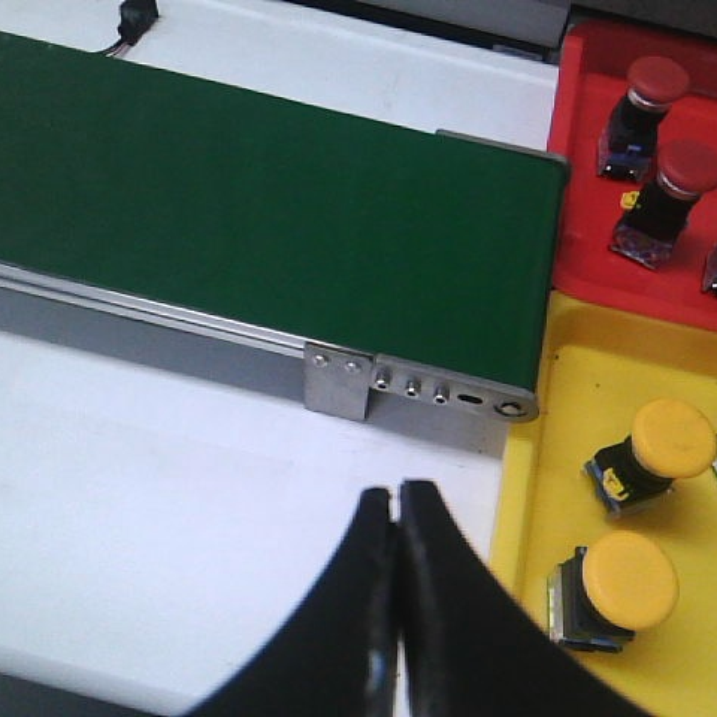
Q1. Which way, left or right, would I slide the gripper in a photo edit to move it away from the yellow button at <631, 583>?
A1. left

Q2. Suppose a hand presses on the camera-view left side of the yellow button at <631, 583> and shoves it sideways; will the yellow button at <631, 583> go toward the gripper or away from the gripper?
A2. away from the gripper

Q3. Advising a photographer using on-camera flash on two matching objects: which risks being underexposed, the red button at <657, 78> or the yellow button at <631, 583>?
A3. the red button

